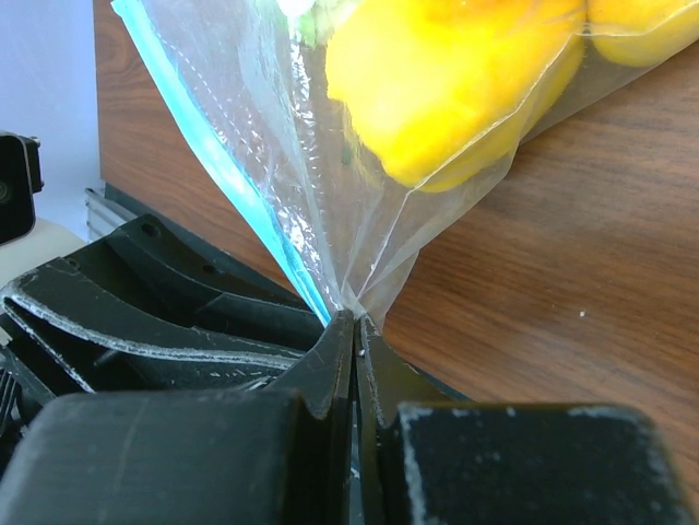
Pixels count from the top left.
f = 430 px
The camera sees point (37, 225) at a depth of 17 centimeters.
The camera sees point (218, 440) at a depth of 3 centimeters.
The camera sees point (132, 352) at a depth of 14 centimeters.
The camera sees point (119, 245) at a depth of 18 centimeters.
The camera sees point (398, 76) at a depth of 16 centimeters.
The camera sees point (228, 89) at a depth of 20 centimeters.
